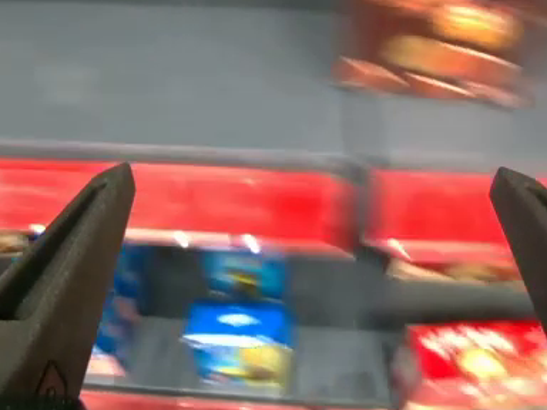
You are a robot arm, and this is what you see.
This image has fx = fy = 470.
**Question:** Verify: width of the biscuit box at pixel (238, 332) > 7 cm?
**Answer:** Yes

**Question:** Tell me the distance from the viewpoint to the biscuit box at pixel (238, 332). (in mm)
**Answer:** 431 mm

